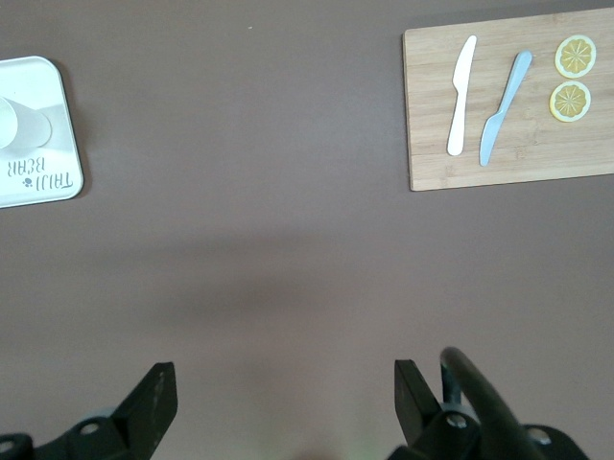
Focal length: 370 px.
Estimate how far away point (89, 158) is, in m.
0.594
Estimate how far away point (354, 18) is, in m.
0.553
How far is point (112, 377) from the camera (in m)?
0.648
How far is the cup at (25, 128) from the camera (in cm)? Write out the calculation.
True span ≈ 5.7 cm
Opposite edges: (25, 106), (25, 147)
Span in the image = 147 - 106 = 41 px
Distance from the camera = focal length · true span / span in the image = 370 · 5.7 / 41 = 51.4 cm
